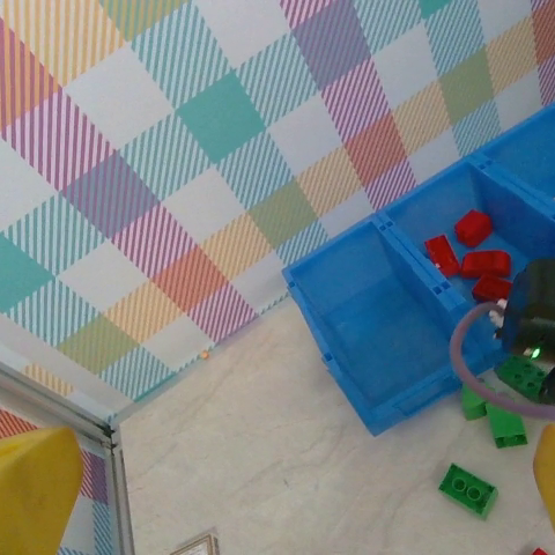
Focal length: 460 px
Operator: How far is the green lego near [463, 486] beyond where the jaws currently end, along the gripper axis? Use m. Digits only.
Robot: 0.25
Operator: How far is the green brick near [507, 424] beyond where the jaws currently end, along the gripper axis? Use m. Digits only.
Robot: 0.28
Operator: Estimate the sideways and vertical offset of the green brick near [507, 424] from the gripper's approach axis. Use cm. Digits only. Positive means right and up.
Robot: (+21, -27)
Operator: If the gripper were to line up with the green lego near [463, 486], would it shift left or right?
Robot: right
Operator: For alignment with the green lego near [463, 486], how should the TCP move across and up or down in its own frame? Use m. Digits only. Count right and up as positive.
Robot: (+0.16, -0.32)
